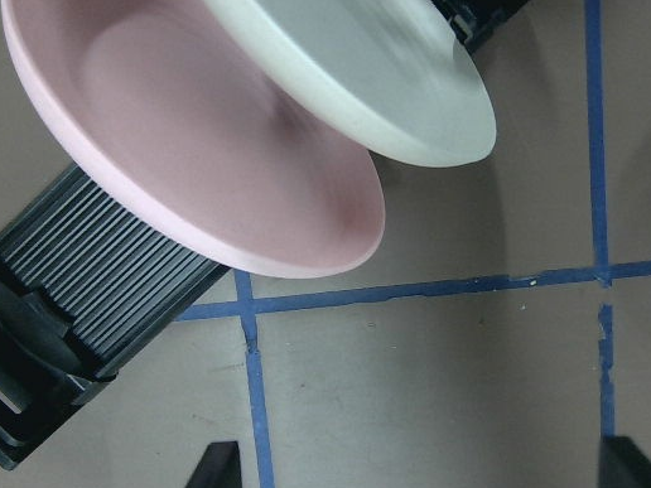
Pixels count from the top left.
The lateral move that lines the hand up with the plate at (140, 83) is 4.5in left.
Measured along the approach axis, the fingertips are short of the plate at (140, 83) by 4.3in.
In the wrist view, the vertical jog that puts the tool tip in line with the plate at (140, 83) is 4.6in up.
